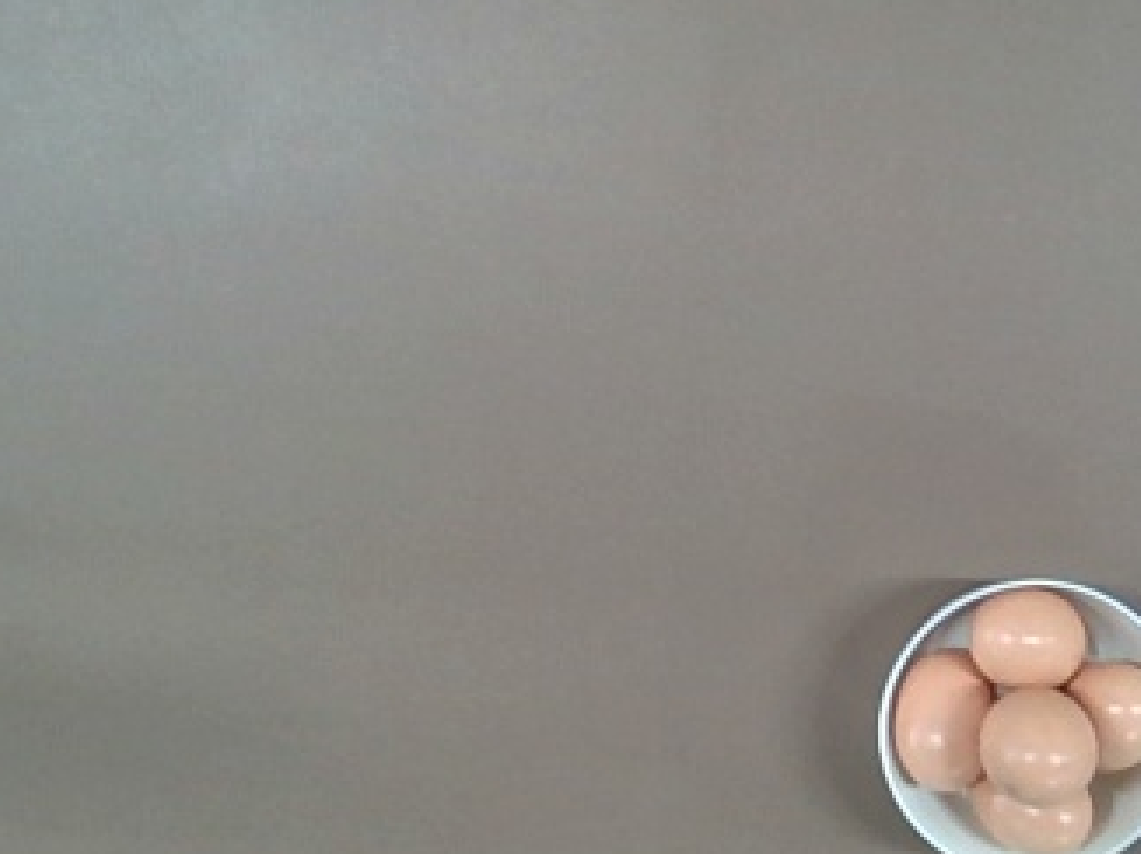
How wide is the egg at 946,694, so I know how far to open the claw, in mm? My estimate is 34 millimeters.
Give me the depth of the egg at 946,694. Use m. Depth: 0.515 meters.
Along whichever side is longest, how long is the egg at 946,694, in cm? My estimate is 5.0 centimeters.
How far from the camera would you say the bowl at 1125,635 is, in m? I'd estimate 0.528 meters.
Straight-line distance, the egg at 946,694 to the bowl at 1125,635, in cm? 7.6 centimeters or so.
